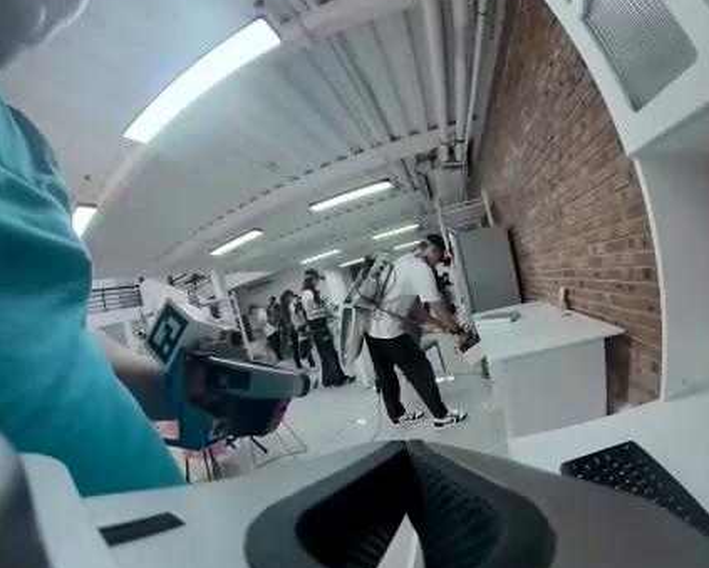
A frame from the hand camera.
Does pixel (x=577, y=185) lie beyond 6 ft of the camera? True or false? False.
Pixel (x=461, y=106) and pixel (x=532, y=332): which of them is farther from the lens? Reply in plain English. That's pixel (x=461, y=106).
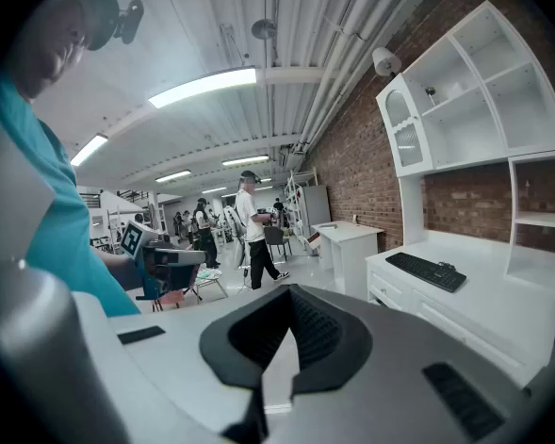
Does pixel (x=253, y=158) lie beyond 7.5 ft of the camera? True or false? True.
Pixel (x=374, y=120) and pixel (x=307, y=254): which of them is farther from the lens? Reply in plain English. That's pixel (x=307, y=254).
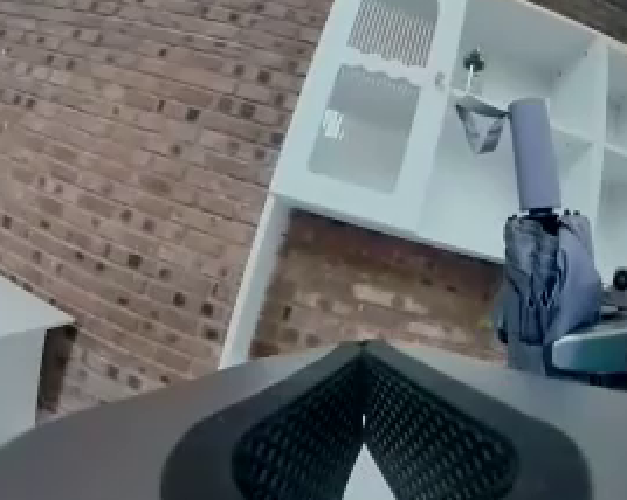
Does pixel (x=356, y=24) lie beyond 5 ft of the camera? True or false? False.
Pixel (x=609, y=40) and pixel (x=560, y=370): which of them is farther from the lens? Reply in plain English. That's pixel (x=609, y=40).
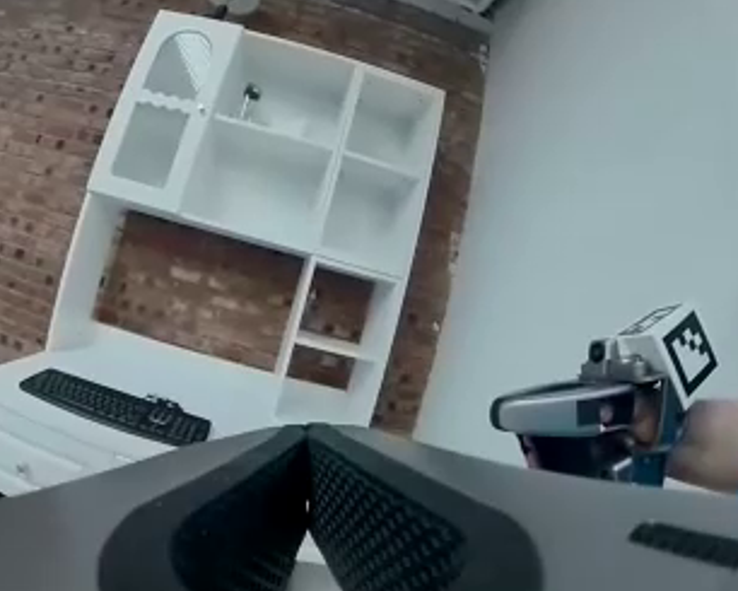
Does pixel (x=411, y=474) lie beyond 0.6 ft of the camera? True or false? False.
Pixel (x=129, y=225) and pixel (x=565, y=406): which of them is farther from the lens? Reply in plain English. That's pixel (x=129, y=225).
